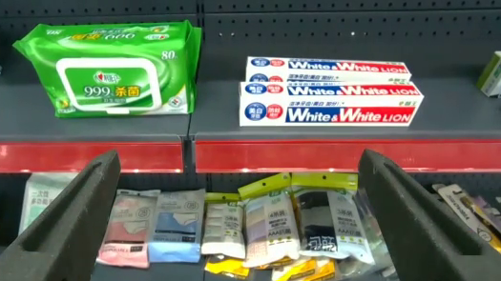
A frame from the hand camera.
A gripper sweeps horizontally across the image from the right edge to the left edge. Which does it pass first, the white pack seen at (224, 239) or the green wipes pack seen at (115, 70)? Answer: the white pack
If the white pack seen at (224, 239) is towed to the left on screen, is it being pulled toward the green wipes pack seen at (115, 70)? Answer: yes
